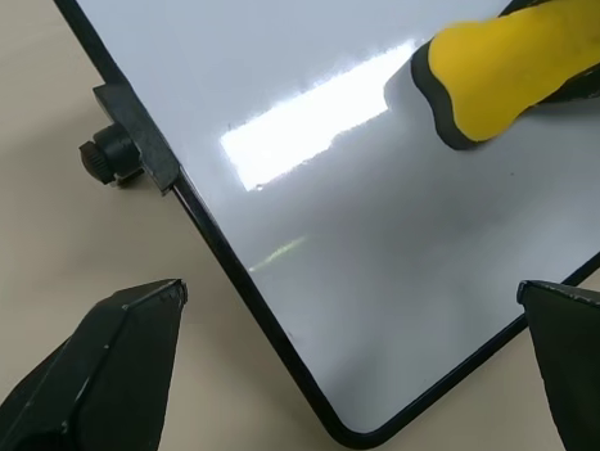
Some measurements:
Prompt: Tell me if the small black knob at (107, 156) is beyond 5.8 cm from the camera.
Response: Yes.

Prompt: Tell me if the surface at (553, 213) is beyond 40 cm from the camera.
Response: No.

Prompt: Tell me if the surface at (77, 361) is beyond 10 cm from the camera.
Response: No.

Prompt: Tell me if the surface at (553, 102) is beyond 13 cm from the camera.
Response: Yes.

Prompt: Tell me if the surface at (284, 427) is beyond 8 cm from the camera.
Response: Yes.

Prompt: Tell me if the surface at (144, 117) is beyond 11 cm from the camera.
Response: Yes.

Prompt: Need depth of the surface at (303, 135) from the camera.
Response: Close to 15.6 cm.

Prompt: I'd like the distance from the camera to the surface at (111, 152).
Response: 13.8 cm, roughly.

